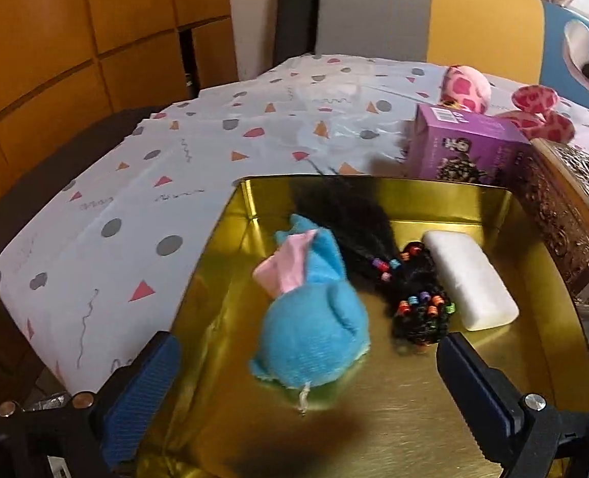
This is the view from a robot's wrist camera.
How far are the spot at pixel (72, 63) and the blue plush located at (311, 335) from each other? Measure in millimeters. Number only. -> 946
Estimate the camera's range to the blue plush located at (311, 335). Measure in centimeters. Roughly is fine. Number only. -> 16
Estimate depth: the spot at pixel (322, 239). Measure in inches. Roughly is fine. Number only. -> 8
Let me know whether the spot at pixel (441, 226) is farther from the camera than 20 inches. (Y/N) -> N.
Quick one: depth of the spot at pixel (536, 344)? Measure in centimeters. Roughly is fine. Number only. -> 19
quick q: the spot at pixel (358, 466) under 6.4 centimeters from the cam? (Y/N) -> N.
